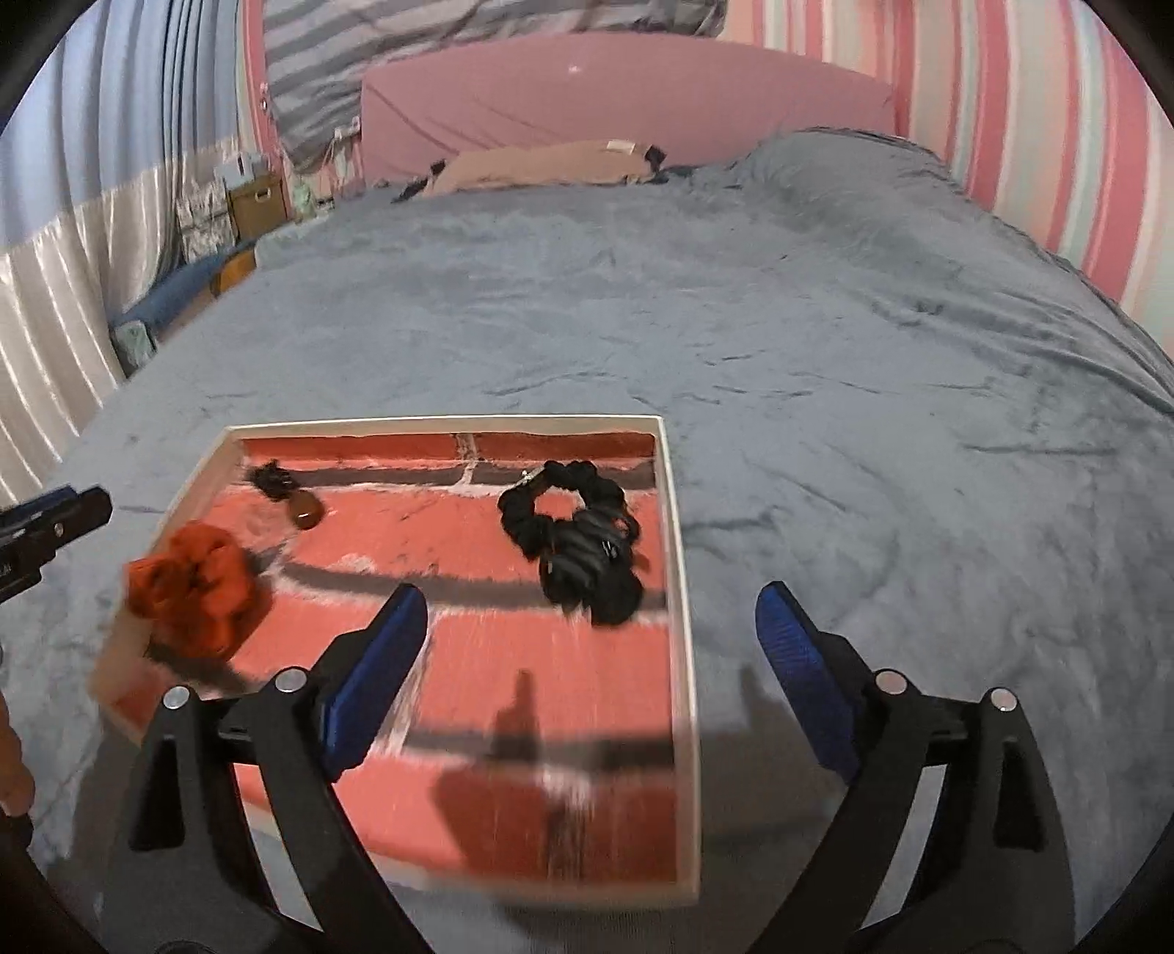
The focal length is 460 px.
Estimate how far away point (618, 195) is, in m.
0.91
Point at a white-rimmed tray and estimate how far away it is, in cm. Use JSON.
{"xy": [671, 558], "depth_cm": 20.5}
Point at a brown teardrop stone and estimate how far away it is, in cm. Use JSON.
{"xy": [304, 510], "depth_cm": 24.8}
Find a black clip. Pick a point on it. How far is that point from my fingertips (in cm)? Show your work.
Where the fingertips would meet: pixel (591, 593), depth ≈ 12.9 cm
Black clip: pixel (580, 532), depth ≈ 19.3 cm
Ahead = object depth - fingertip depth = 19.3 - 12.9 = 6.4 cm
Right of the fingertips ≈ -0.4 cm
Down from the fingertips ≈ -0.9 cm
Straight-line distance = √(ahead² + right² + down²) = √(6.4² + (-0.4)² + (-0.9)²) = 6.5 cm
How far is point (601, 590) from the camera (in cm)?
19.6
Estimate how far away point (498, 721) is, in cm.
17.0
